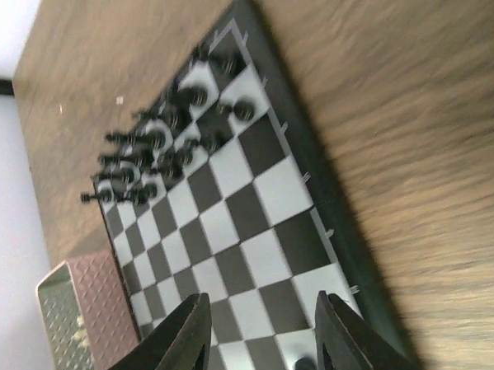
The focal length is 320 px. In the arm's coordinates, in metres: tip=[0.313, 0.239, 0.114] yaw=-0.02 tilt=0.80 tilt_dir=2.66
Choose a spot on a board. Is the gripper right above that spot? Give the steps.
Board: at (254, 230)
Spot straight below the gripper: (392, 247)
Error right in the image ≈ -0.082 m
Error up in the image ≈ 0.000 m
Image right, in the arm's axes = (cos(yaw), sin(yaw)) = (cos(-0.02), sin(-0.02)) = (1.000, -0.020)
Image up, in the arm's axes = (-sin(yaw), cos(yaw)) = (0.020, 1.000)
Move = error right × image right + error up × image up = -0.082 × (1.000, -0.020) + 0.000 × (0.020, 1.000) = (-0.082, 0.002) m
New position = tip + move = (0.313, 0.239) + (-0.082, 0.002) = (0.231, 0.241) m
Length of the move = √((-0.082)² + 0.002²) = 0.082 m
Lined up (within 0.02 m)? 0.082 ≥ 0.02, so no
